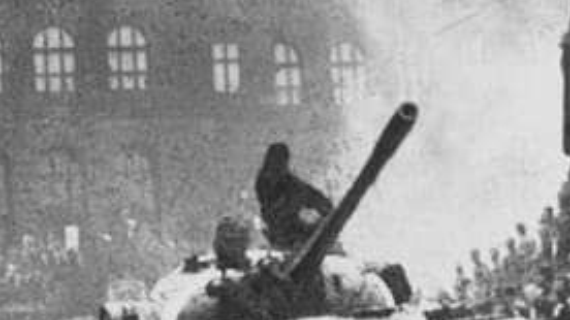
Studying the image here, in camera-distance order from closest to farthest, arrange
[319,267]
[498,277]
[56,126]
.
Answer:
[319,267]
[498,277]
[56,126]

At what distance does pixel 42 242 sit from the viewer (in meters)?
57.8

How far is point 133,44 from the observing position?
62.0 metres

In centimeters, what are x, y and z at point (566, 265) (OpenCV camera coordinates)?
(406, 152, 2281)

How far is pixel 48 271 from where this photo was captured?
169ft

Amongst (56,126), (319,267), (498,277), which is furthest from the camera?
(56,126)

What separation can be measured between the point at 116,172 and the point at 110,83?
375 centimetres

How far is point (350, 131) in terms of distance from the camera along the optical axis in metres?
62.8

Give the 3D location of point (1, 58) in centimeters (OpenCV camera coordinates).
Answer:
(-1081, -385, 6117)

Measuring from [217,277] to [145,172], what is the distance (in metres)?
46.5

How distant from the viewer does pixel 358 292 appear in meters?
13.7

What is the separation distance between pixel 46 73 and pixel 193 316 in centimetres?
4894

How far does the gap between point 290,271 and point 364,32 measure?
5146 centimetres

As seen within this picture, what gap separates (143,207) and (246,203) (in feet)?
12.6

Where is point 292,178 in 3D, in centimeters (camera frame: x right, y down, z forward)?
(7, 17, 1471)

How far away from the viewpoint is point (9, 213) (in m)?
59.4

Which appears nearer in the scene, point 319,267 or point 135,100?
point 319,267

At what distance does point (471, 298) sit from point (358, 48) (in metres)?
38.8

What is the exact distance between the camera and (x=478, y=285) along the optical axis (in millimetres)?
26521

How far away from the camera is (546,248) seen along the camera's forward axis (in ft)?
79.1

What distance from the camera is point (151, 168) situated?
59882 millimetres

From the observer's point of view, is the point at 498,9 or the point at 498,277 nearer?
the point at 498,277
